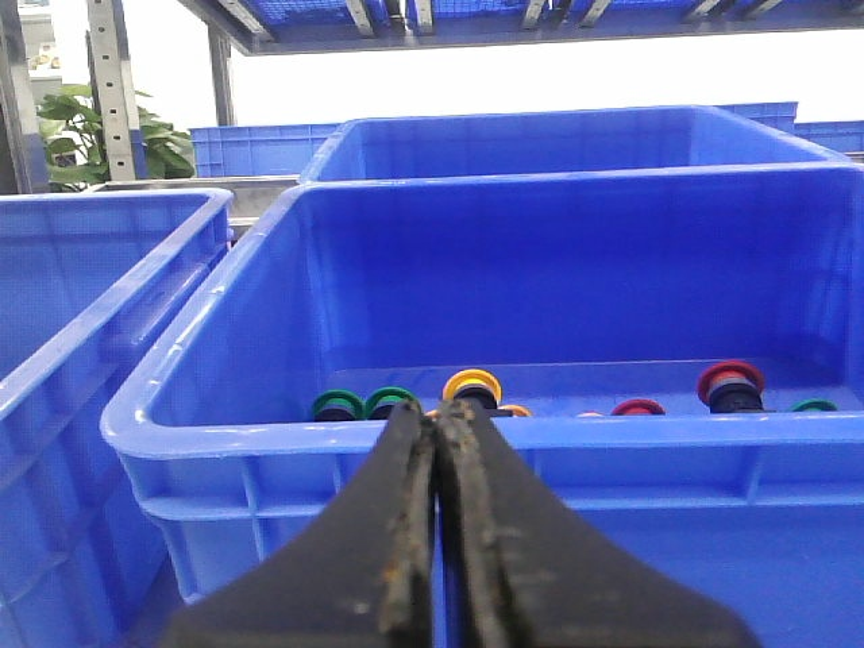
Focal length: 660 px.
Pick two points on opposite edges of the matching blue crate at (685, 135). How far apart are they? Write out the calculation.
Actual span ~ 43.6 cm
Opposite edges: (318, 152), (782, 132)
Span in pixels = sqrt((782 - 318)**2 + (152 - 132)**2) = 464 px
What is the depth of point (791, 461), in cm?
21.1
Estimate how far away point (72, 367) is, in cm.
27.6
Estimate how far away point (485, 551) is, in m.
0.068
